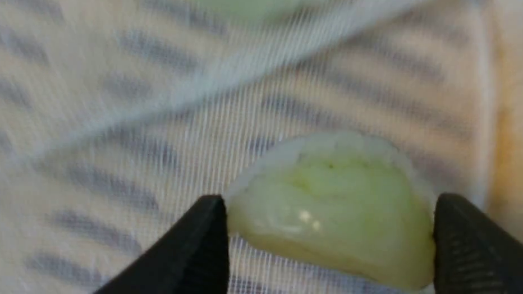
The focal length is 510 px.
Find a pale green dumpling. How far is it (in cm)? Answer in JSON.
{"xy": [336, 205], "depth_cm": 10.7}
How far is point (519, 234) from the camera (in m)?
0.158
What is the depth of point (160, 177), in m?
0.168
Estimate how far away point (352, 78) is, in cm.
17.4
